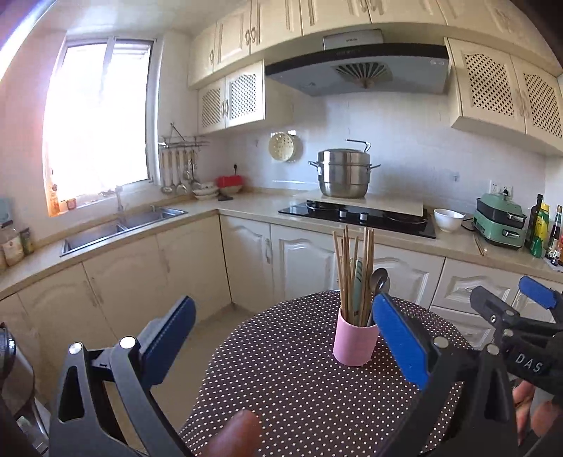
Input: closer one? point column 307, row 280 / point column 150, row 341
Output: point column 150, row 341
Input: Point column 106, row 203 vs point column 365, row 346: how much deeper into the scene is the first? A rough figure will do. Spell it out.
Output: seventy-seven centimetres
Input: Which of point column 393, row 239 or point column 264, row 82 is the shorter distance from the camera?
Output: point column 393, row 239
Input: From this vantage point, how far off is point column 354, row 191? A rough figure will do. Spell it out.
Output: one hundred four centimetres
Input: What distance separates point column 393, row 239 from point column 106, row 203? A rough figure will do. Spell it out.
Output: one hundred sixty-six centimetres
Input: If you measured straight from point column 150, row 341 to point column 264, row 82 with a ruler, what would you get? A rough figure will do. Spell it out.
Output: one hundred forty-eight centimetres
